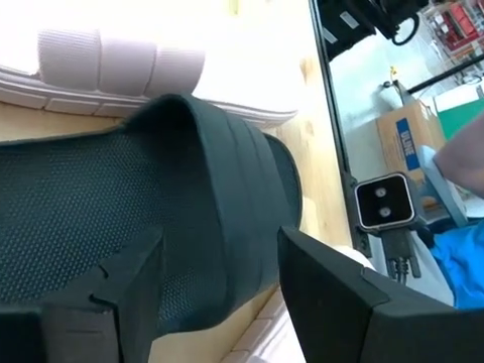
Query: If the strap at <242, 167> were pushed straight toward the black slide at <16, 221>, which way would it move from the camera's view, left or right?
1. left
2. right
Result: 1.
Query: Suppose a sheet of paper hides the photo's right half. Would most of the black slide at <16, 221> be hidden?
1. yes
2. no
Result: 2.
